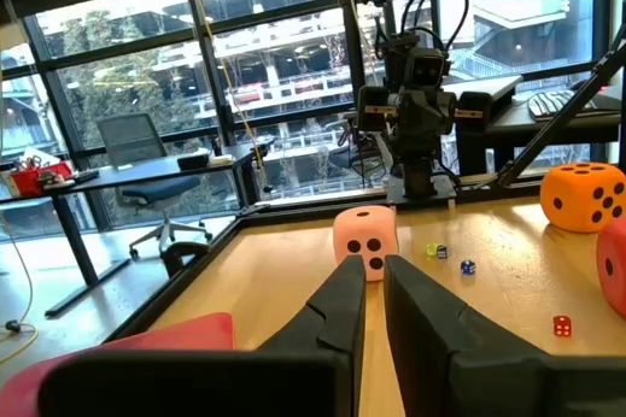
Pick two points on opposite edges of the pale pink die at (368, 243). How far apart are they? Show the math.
Physical span ~ 7.0 cm
Endpoints: (334, 243), (397, 243)
Span in the image = 397 - 334 = 63 px
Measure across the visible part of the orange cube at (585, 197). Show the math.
Physical span ~ 8.8 cm
Endpoints: (585, 163), (585, 232)
Span in the image = 232 - 163 = 69 px
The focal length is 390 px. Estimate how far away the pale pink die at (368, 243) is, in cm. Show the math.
Depth = focal length * physical span / span in the image = 390 * 7.0 / 63 = 43.3 cm
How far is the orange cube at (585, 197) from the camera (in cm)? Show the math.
Depth = focal length * physical span / span in the image = 390 * 8.8 / 69 = 49.7 cm
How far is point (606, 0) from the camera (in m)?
2.50
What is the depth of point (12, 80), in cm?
298.8
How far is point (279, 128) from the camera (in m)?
2.88
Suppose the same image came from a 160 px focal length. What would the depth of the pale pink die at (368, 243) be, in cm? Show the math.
Depth = focal length * physical span / span in the image = 160 * 7.0 / 63 = 17.8 cm
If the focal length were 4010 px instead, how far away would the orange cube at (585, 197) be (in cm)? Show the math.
Depth = focal length * physical span / span in the image = 4010 * 8.8 / 69 = 511.4 cm
